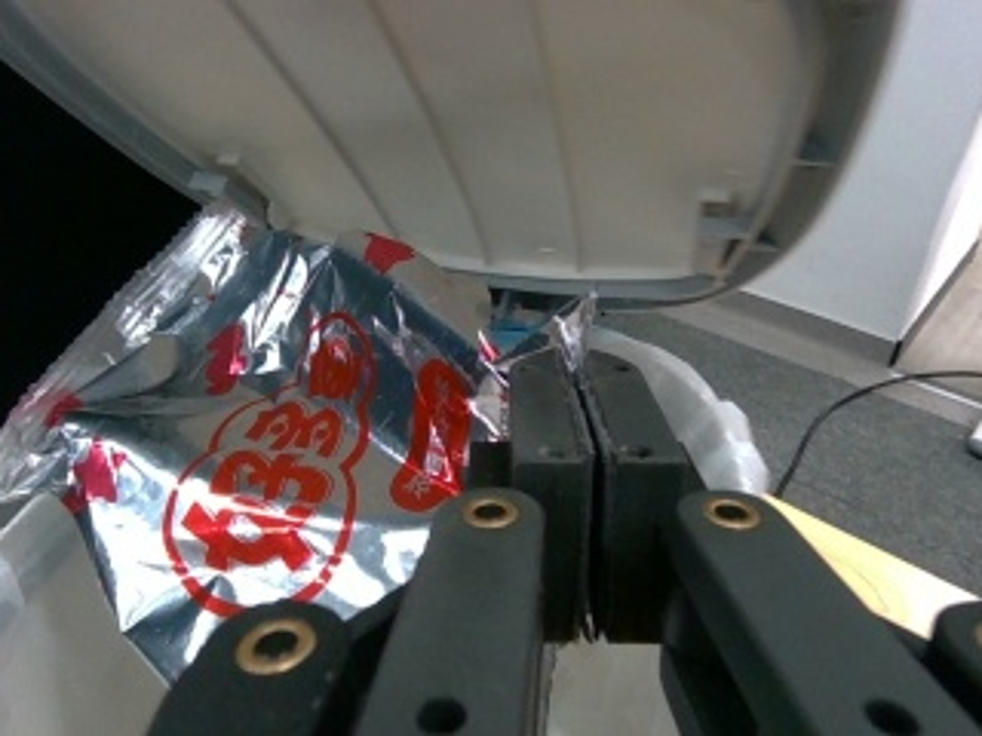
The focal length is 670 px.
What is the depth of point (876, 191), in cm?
150.2
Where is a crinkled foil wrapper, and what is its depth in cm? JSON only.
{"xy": [243, 427], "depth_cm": 14.2}
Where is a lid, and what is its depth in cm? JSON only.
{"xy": [596, 145], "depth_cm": 15.7}
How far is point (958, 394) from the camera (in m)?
1.56
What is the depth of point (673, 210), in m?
0.17
